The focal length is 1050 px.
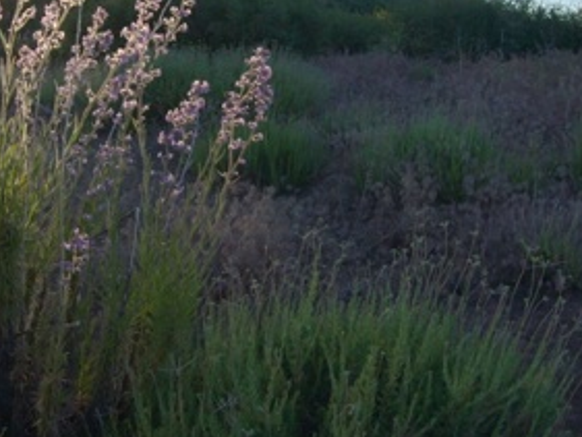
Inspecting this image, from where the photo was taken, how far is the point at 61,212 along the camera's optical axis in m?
3.62

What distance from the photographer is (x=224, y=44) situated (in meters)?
16.5

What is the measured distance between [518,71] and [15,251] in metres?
9.69

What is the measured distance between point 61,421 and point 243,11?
14.4 metres

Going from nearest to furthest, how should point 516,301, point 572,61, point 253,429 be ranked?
1. point 253,429
2. point 516,301
3. point 572,61

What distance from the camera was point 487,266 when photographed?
5.77 meters

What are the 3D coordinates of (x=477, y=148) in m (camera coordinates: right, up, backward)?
(1.33, 0.50, -7.49)

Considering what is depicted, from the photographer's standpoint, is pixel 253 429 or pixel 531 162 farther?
pixel 531 162

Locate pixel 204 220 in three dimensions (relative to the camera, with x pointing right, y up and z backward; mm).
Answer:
(-339, -7, -4073)

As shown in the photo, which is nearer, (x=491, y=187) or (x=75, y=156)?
(x=75, y=156)

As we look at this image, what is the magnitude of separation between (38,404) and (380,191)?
143 inches

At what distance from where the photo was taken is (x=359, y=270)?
5.62 m

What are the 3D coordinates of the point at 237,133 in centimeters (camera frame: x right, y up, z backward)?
(-41, 65, -791)

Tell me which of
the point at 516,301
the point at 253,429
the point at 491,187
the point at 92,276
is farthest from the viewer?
the point at 491,187

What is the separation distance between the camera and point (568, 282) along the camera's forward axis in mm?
5679

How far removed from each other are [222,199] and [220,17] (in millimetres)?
14076

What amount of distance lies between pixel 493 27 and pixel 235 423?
47.3 ft

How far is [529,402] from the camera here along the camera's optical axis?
365 centimetres

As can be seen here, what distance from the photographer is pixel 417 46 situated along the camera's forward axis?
54.3 ft

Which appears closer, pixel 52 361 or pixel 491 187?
pixel 52 361

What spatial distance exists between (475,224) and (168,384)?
297 centimetres

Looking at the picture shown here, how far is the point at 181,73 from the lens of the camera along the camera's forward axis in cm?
1045

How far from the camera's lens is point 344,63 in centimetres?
1405
